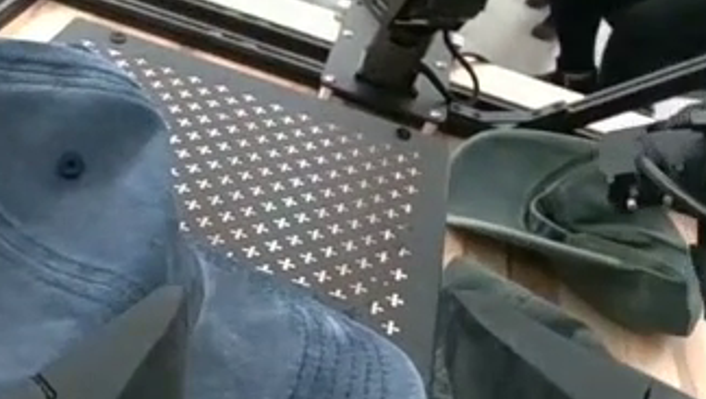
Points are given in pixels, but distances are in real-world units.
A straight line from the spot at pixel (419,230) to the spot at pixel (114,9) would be 482 millimeters long.
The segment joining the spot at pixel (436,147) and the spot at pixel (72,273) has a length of 255 millimeters.
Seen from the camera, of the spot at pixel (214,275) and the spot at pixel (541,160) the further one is the spot at pixel (541,160).
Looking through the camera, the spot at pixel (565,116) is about 698 millimeters away.
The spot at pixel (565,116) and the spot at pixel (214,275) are 528 millimeters apart.
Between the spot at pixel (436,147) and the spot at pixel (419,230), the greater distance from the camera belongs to the spot at pixel (436,147).
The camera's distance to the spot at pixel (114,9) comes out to 690 millimeters.
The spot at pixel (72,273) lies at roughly 198 millimeters from the camera.
